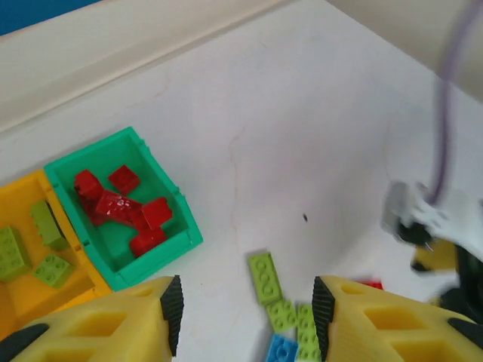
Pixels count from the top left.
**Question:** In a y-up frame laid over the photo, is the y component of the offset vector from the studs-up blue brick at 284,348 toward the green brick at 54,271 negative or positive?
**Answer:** Positive.

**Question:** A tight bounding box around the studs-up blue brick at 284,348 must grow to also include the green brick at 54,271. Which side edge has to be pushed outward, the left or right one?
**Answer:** Left.

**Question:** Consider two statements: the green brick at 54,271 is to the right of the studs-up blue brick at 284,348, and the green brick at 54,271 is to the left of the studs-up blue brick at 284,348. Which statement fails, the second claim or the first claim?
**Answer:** The first claim.

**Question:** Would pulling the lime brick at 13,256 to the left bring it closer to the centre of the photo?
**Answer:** No.

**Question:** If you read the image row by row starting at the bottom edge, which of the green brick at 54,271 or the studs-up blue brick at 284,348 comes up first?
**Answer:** The studs-up blue brick.

